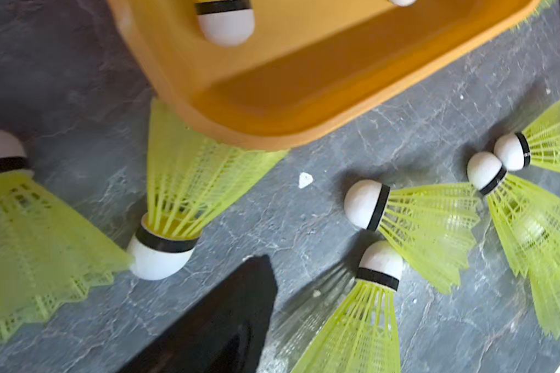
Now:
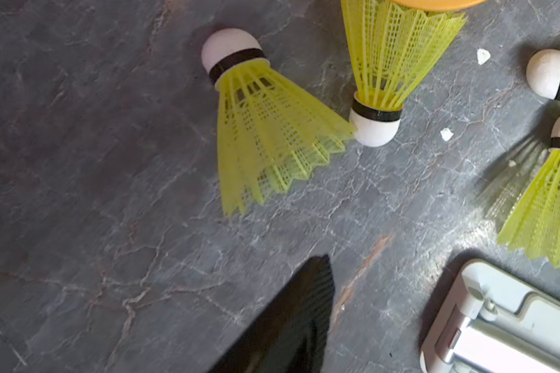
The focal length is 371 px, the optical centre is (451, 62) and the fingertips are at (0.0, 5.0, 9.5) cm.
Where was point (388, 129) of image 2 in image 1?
[176, 261]
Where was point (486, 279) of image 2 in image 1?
out of view
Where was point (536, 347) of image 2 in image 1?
out of view
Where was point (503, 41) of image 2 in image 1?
[328, 167]
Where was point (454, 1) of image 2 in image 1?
[272, 142]
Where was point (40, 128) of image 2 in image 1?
out of view
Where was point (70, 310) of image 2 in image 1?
out of view
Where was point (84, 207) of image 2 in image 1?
out of view
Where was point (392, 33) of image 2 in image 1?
[201, 161]
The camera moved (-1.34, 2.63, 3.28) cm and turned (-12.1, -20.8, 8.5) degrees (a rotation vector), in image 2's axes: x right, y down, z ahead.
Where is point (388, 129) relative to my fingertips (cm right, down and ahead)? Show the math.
Same point in image 1: (176, 261)
Lens distortion: small, but non-square pixels can throw off triangulation
Depth by eye: about 19.1 cm
Right of the camera: about -3.2 cm
Down from the camera: about 3.3 cm
Offset = (right, down, depth) - fingertips = (-3.2, 3.3, 19.1) - (0.0, 5.0, 9.5) = (-3.2, -1.7, 9.6) cm
Would closing now pinch that exact spot? no
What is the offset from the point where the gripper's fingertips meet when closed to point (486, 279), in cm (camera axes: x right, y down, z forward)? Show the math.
Same point in image 1: out of view, so can't triangulate
Depth by eye: about 21.3 cm
Right of the camera: about 2.0 cm
Down from the camera: about 11.7 cm
Offset = (right, down, depth) - fingertips = (2.0, 11.7, 21.3) - (0.0, 5.0, 9.5) = (2.0, 6.7, 11.8) cm
Would closing now pinch that exact spot? no
